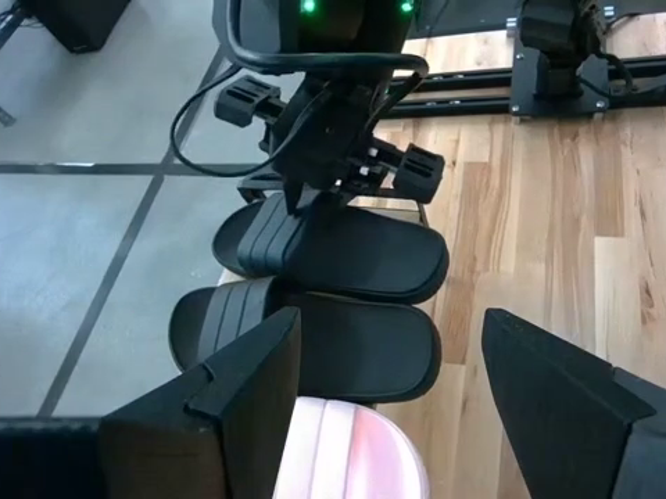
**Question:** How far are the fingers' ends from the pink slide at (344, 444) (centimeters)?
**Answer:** 23.9 centimeters

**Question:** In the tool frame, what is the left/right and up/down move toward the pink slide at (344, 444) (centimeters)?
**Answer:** left: 2.1 centimeters / down: 18.0 centimeters

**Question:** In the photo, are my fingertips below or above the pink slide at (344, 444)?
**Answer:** above

